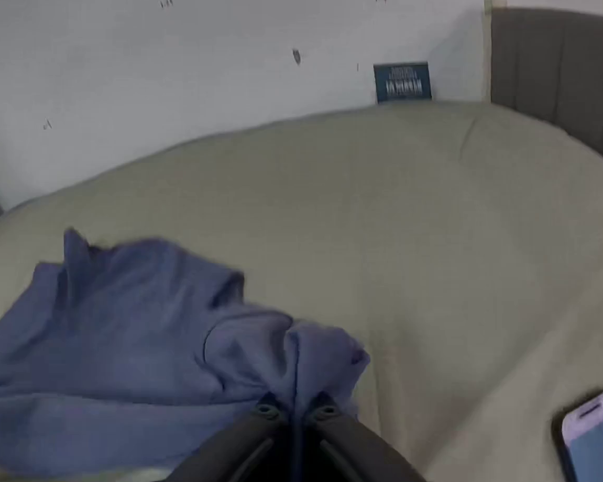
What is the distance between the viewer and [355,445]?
0.220 ft

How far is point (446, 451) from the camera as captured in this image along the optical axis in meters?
0.15

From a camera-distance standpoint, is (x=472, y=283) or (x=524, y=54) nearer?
(x=472, y=283)

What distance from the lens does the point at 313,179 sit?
0.48 meters

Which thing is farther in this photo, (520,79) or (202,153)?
(202,153)

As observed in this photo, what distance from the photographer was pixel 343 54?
78.0cm

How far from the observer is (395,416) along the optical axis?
0.584ft

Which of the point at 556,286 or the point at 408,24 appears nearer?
the point at 556,286

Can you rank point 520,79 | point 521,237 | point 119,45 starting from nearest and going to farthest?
1. point 521,237
2. point 520,79
3. point 119,45

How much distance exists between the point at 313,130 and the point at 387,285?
551mm

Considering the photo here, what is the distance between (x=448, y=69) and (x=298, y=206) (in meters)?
0.80

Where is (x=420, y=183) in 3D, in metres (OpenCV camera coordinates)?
(0.172, -0.085, 0.405)

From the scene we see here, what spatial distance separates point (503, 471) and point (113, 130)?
1202mm

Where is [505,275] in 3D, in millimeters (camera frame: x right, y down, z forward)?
(199, 30, 246)

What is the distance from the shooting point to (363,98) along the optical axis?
0.86 metres

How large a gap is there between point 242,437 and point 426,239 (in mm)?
291

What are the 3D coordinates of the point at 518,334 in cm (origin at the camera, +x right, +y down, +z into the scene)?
(18.3, 7.5, 19.8)

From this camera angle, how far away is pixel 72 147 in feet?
2.85

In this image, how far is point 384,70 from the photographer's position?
80.8 centimetres

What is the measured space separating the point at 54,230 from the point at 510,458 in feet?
3.07

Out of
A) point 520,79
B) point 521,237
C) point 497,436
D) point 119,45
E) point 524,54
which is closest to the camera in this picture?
point 497,436

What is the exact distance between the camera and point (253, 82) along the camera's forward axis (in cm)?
82.2

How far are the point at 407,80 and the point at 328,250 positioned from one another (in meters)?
0.78
